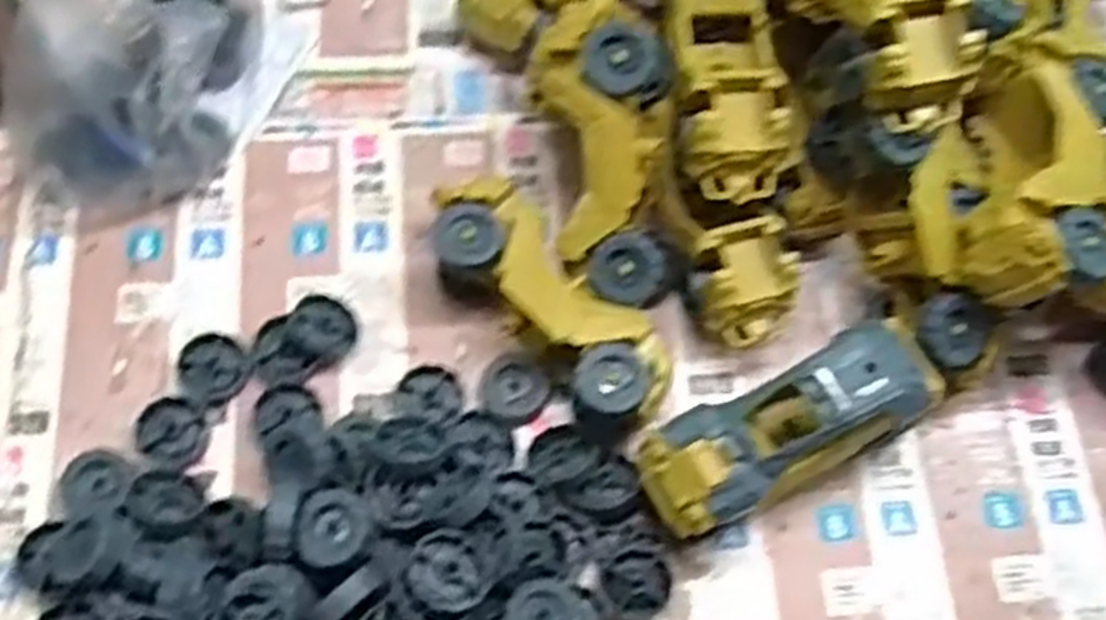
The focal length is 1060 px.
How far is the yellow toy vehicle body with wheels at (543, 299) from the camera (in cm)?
58.7
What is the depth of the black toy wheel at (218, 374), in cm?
58.4
